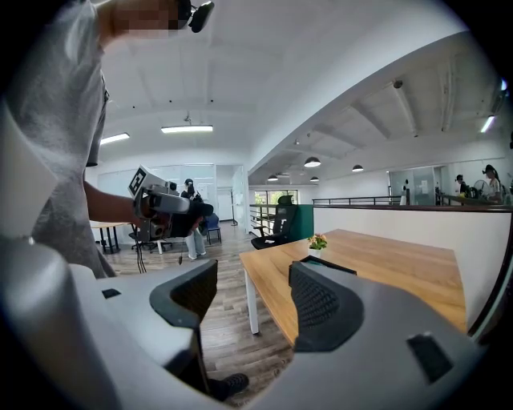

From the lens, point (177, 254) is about 239 cm away.
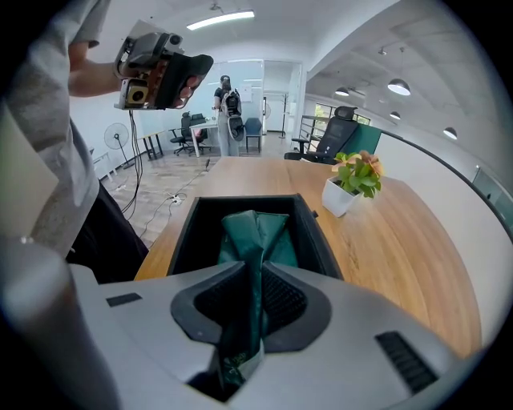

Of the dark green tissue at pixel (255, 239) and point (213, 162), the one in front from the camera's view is the dark green tissue at pixel (255, 239).
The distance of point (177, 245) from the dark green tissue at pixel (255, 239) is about 7 cm.
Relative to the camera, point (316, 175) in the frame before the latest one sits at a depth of 690 cm.
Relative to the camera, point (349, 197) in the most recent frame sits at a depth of 19 cm.
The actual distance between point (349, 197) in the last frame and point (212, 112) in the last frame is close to 374 cm.
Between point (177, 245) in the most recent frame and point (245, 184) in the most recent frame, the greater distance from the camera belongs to point (245, 184) in the most recent frame.
